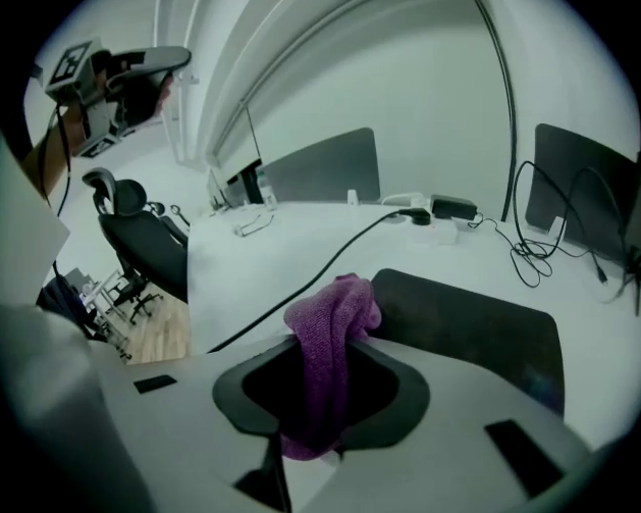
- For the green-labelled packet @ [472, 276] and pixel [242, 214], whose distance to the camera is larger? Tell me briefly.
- I can't tell, because I don't see any green-labelled packet.
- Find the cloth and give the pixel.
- [328, 347]
